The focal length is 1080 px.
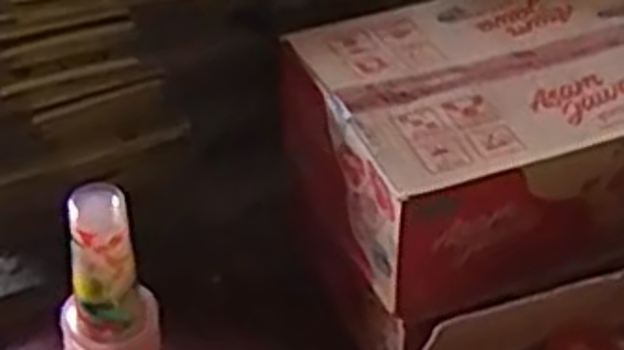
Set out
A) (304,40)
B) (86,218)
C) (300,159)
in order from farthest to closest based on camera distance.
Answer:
1. (300,159)
2. (304,40)
3. (86,218)

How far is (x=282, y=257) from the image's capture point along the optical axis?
1104 mm

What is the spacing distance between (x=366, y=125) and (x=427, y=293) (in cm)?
14.2

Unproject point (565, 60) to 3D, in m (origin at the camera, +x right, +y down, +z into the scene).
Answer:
(0.213, -0.096, 0.910)

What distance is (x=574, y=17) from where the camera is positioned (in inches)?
37.76

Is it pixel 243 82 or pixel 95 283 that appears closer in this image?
pixel 95 283

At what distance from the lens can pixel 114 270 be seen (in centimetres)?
79.0

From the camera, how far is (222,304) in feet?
3.56

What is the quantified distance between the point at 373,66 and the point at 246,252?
284 mm

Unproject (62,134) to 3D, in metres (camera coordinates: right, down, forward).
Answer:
(-0.236, -0.038, 1.022)

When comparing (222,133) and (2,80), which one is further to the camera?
(222,133)

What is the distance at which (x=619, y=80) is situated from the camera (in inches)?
35.03

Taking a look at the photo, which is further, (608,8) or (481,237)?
(608,8)

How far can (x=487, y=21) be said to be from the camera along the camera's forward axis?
37.68 inches

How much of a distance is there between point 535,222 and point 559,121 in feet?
0.27

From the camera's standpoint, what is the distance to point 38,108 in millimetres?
1000

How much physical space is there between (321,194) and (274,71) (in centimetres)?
13.0

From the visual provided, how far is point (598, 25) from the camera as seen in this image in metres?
0.95

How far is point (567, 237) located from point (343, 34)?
257mm

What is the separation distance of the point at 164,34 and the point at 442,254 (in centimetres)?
36.5

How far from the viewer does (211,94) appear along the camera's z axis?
106.9cm

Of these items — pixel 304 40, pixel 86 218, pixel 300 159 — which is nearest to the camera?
pixel 86 218

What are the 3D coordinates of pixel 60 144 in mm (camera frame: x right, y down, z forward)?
(-238, -29, 1025)
